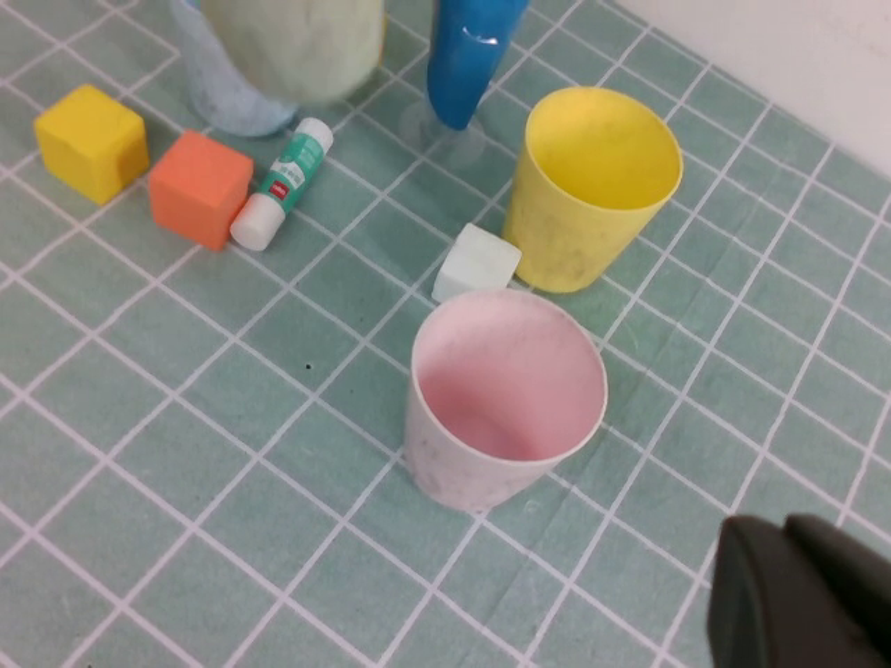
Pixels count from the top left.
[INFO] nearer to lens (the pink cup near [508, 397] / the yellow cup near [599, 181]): The pink cup.
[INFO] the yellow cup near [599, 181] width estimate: 7 cm.
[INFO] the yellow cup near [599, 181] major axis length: 11 cm.
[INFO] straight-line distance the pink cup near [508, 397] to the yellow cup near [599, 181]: 14 cm.
